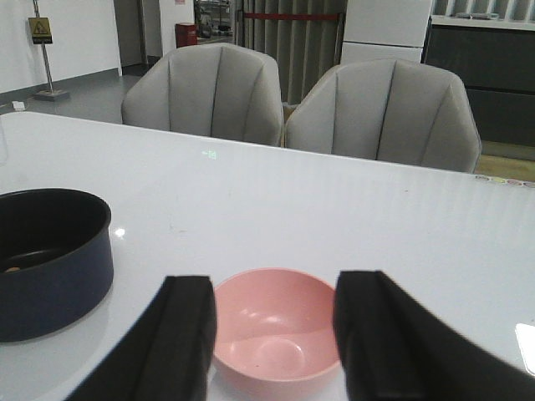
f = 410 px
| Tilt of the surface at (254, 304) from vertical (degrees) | 33 |
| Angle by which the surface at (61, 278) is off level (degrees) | 81 |
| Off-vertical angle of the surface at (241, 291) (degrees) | 55 |
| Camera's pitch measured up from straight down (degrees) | 63 |
